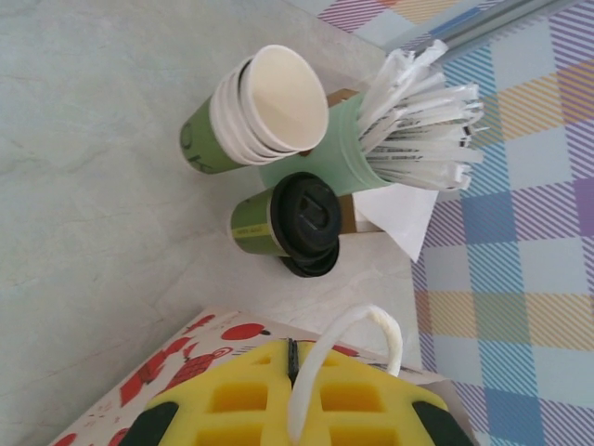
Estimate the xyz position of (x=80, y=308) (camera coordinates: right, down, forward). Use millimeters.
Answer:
(-187, 75, 319)

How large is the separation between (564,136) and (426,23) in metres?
0.30

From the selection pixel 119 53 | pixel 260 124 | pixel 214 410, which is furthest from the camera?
pixel 119 53

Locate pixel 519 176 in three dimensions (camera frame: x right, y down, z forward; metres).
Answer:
(0.390, -0.082, 0.619)

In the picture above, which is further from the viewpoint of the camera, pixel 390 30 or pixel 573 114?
pixel 390 30

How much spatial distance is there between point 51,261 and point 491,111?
27.49 inches

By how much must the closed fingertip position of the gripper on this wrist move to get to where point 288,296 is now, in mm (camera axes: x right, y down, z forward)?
(-5, 60, 386)

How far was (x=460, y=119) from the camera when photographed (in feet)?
1.24

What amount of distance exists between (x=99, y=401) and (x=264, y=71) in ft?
1.05

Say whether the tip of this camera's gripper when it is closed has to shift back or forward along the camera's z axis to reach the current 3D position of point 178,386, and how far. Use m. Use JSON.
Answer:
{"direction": "back", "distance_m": 0.025}

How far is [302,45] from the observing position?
1.811 ft

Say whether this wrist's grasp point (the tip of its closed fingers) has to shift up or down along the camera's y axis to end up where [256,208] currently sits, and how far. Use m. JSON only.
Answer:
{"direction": "up", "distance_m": 0.051}

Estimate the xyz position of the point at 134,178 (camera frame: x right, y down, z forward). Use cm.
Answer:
(-15.8, -4.5, 36.3)

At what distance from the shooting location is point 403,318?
650mm

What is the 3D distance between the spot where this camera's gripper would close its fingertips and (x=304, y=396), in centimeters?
3.1

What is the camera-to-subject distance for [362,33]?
0.65 m

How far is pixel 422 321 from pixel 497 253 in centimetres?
20.8

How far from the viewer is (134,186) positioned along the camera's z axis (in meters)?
0.36

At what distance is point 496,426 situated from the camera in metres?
0.66

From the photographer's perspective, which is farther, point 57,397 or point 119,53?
point 119,53

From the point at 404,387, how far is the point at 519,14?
2.400ft

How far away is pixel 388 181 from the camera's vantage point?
385 mm

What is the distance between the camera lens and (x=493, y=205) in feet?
2.13

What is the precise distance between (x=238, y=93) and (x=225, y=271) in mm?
210

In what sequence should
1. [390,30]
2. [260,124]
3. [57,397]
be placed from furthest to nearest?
[390,30]
[57,397]
[260,124]

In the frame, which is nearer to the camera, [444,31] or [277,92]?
[277,92]

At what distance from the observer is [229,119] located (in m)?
0.30
